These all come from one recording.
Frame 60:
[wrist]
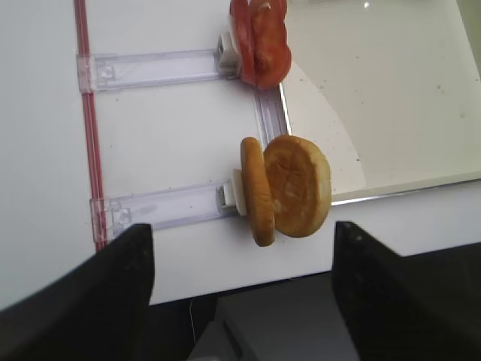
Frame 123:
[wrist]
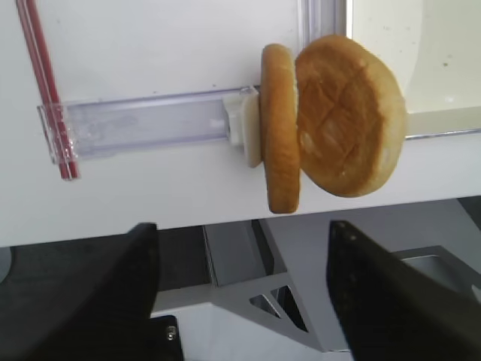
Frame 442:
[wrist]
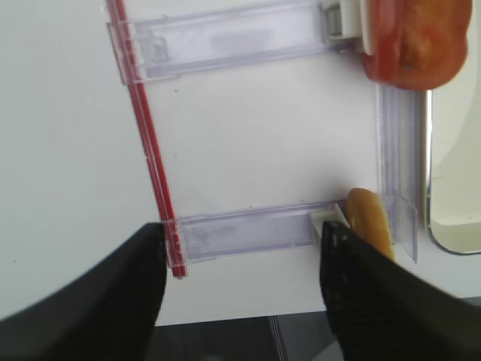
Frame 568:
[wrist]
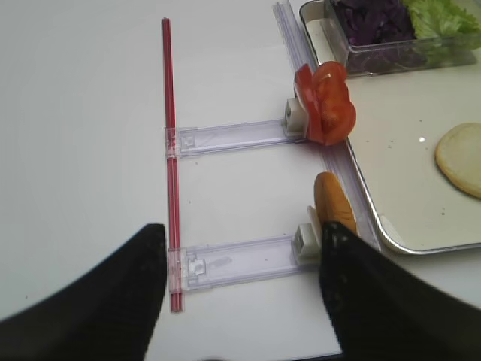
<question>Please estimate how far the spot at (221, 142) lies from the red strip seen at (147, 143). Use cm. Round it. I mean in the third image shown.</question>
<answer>Around 5 cm.</answer>
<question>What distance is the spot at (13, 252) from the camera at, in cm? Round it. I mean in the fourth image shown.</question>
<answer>34 cm or so.</answer>
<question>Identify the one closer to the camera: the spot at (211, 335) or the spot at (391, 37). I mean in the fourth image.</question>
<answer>That's the spot at (211, 335).</answer>
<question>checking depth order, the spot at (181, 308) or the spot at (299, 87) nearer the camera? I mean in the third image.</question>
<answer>The spot at (299, 87) is closer to the camera.</answer>
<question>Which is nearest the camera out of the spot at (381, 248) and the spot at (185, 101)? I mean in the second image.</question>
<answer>Should be the spot at (381, 248).</answer>
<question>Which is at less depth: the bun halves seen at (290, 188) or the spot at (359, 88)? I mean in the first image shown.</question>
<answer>Looks like the bun halves seen at (290, 188).</answer>
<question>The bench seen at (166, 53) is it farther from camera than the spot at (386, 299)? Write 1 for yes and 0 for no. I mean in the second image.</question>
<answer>1</answer>
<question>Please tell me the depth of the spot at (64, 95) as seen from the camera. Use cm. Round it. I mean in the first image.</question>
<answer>35 cm from the camera.</answer>
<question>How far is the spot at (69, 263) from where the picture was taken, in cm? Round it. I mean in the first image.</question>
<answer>Close to 32 cm.</answer>
